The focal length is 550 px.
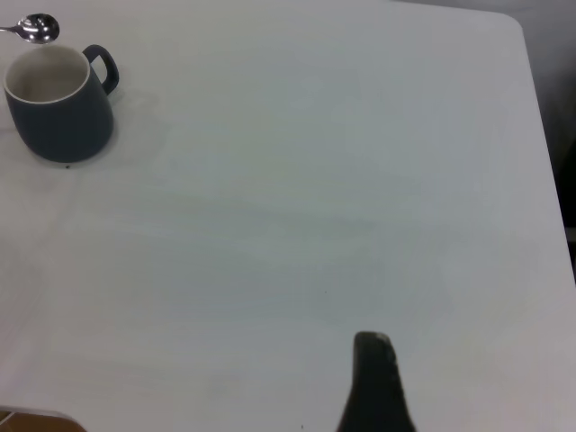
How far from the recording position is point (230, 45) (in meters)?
0.687

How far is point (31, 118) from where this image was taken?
521 millimetres

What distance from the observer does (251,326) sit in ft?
1.638

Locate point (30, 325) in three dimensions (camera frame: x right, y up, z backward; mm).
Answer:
(-226, -94, -493)

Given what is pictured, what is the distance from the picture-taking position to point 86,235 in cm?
54.2

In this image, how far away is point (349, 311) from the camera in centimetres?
51.0

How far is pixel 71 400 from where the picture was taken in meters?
0.461

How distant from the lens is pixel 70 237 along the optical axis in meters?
0.540

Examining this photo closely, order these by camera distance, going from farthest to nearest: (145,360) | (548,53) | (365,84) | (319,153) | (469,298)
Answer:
(548,53) > (365,84) > (319,153) > (469,298) > (145,360)

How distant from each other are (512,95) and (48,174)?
1.756 ft

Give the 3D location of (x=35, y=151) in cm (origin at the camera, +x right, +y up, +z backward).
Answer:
(-25.8, 7.2, -57.7)

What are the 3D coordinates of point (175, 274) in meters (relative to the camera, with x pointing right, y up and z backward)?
(-0.103, -0.051, -0.524)

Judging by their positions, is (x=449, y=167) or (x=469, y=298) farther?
(x=449, y=167)

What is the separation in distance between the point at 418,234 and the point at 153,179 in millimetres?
280

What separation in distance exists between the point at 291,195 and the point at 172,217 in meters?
0.124

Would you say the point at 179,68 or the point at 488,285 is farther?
the point at 179,68

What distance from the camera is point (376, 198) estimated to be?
1.892 ft

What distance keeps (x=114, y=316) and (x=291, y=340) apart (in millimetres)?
162

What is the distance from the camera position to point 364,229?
0.556 metres

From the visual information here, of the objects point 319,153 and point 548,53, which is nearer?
point 319,153

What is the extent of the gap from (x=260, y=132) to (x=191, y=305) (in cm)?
21.8

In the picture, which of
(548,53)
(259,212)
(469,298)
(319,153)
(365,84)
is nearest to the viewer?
(469,298)

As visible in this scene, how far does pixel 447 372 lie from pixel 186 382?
227mm
